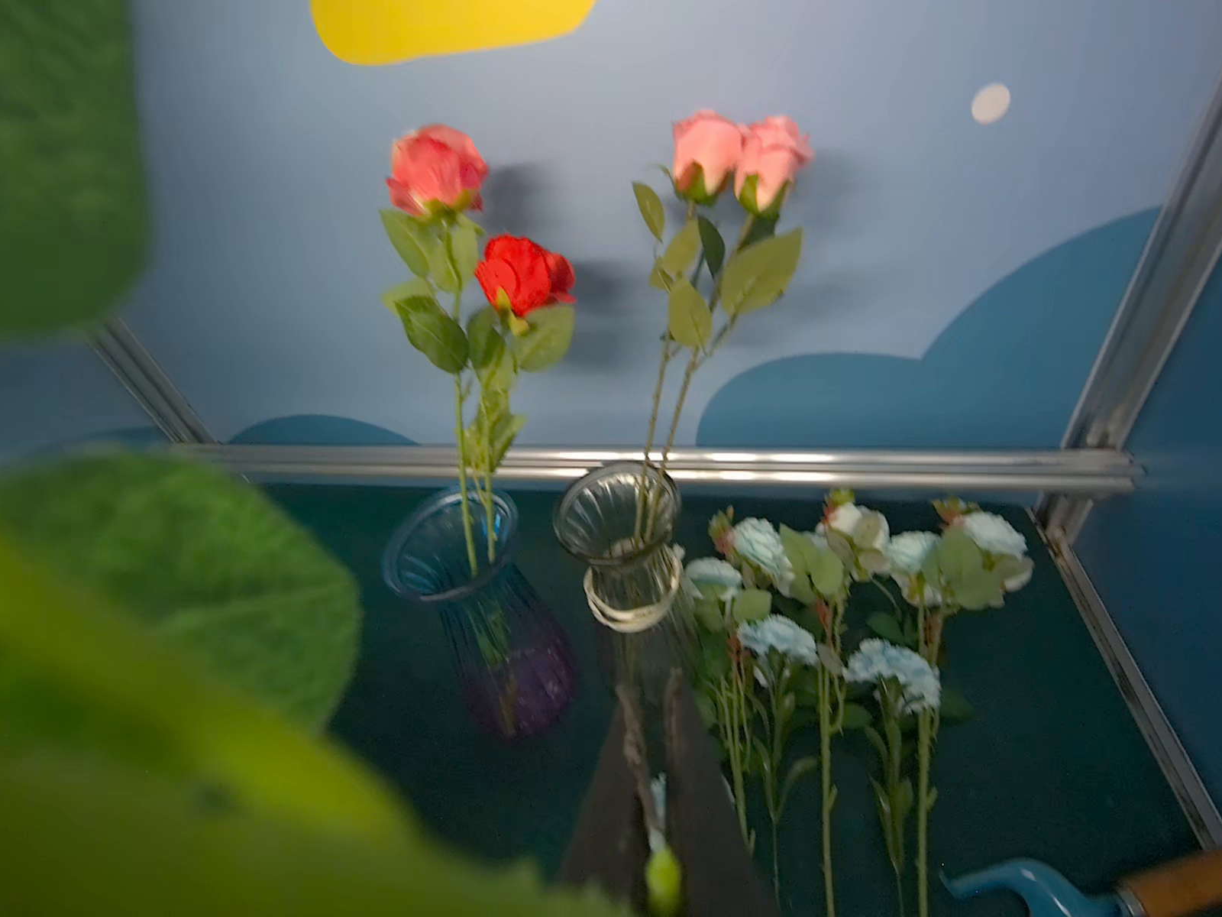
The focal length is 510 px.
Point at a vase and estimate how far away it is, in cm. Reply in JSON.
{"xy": [505, 635], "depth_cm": 43.4}
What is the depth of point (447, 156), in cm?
39.0
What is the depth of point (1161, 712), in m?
0.433
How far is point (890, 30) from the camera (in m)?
0.378
